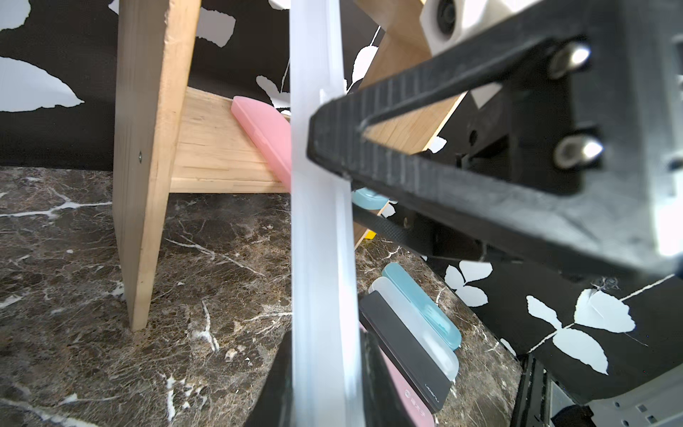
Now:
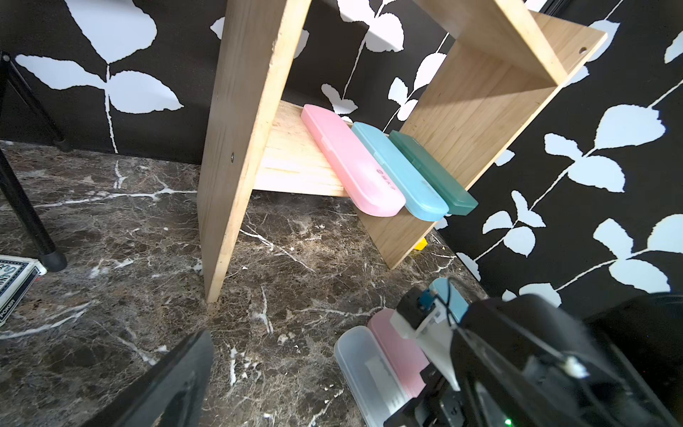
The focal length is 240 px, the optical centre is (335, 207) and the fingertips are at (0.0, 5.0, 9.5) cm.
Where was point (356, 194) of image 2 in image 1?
[292, 186]
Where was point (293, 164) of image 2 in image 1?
[221, 161]
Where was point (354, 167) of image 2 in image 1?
[289, 159]
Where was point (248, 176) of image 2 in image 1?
[160, 177]
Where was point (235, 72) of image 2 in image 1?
[134, 55]
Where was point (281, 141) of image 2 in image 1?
[206, 136]
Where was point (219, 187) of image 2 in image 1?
[131, 194]
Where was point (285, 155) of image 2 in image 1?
[210, 152]
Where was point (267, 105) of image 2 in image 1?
[170, 91]
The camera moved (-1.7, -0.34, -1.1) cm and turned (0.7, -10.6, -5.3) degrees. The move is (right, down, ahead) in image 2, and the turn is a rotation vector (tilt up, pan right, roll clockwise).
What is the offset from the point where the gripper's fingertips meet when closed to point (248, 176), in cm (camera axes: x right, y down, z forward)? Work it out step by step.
In image 1: (160, 177)
Lens distortion: small
With the camera's turn undone = (160, 177) rotated by (-0.7, 10.6, 5.3) degrees = (224, 171)
Shift in x = 224 - 248 = -24 px
Pixels from centre = 224 - 335 = -111 px
Depth = (focal length * move right - pixels from centre * move ahead) / shift = (240 * (-1.7) - (-111) * (-1.1)) / (-24) = (-408 - 122.1) / (-24) = -530.1 / (-24) = 22.1 cm
Right of the camera ~ -8.0 cm
Down from the camera ~ -2.7 cm
Offset = (right, down, depth) - fingertips = (-8.0, -2.7, 22.1) - (0.0, 5.0, 9.5) = (-8.0, -7.7, 12.6) cm
Between the fingers? no
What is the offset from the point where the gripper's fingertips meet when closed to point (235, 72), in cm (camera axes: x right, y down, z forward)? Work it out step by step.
In image 1: (134, 55)
Lens distortion: small
With the camera's turn undone = (134, 55) rotated by (-0.7, 10.6, 5.3) degrees = (213, 63)
Shift in x = 213 - 235 = -22 px
Pixels from centre = 213 - 335 = -122 px
Depth = (focal length * move right - pixels from centre * move ahead) / shift = (240 * (-1.7) - (-122) * (-1.1)) / (-22) = (-408 - 134.2) / (-22) = -542.2 / (-22) = 24.6 cm
Right of the camera ~ -10.3 cm
Down from the camera ~ -13.0 cm
Offset = (right, down, depth) - fingertips = (-10.3, -13.0, 24.6) - (0.0, 5.0, 9.5) = (-10.3, -18.0, 15.1) cm
Between the fingers? no
